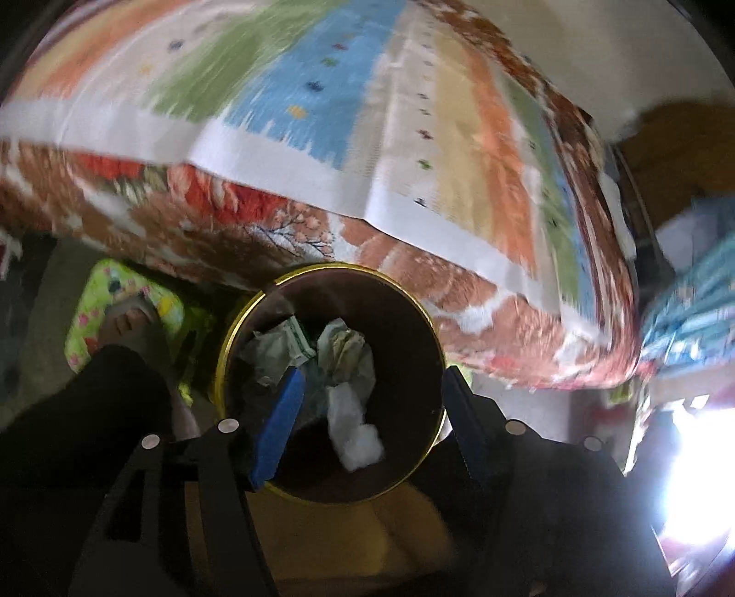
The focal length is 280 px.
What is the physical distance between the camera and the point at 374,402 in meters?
0.398

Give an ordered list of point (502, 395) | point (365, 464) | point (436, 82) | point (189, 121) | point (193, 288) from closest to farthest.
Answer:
1. point (189, 121)
2. point (365, 464)
3. point (436, 82)
4. point (193, 288)
5. point (502, 395)

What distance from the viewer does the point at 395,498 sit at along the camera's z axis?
0.339m

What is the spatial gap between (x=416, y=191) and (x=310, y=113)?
0.434ft

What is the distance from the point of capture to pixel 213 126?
6.75 inches

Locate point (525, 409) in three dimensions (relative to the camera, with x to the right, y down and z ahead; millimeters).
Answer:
(769, 528, 1188)

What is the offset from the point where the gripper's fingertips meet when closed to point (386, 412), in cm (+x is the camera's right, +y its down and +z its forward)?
(2.1, 11.4, 23.5)

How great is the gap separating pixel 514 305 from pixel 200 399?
70.3 cm

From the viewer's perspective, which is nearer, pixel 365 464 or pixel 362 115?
pixel 362 115

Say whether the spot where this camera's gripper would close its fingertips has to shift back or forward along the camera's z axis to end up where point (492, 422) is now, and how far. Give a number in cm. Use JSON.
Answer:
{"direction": "back", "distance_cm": 5.2}

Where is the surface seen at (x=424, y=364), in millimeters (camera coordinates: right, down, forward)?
(64, 74, 333)

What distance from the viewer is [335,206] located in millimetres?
223

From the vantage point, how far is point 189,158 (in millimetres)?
165

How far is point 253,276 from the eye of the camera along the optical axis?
334 millimetres

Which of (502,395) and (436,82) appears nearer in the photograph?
(436,82)

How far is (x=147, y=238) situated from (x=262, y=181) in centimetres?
22.1

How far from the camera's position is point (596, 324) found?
48.0 cm

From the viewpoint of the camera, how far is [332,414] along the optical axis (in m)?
0.339

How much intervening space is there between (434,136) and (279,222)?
0.735 feet

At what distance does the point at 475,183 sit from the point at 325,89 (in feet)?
0.706

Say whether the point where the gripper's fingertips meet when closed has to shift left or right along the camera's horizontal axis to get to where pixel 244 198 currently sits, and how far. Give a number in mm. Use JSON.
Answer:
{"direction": "left", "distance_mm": 104}

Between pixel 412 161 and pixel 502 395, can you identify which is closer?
pixel 412 161

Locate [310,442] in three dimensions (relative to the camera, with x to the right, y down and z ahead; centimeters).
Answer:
(-8.1, 18.5, 33.6)

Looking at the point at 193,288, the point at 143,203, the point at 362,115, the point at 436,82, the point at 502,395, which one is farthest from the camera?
the point at 502,395

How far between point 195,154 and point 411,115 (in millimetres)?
255

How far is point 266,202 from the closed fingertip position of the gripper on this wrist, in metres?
0.166

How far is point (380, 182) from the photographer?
24.1 centimetres
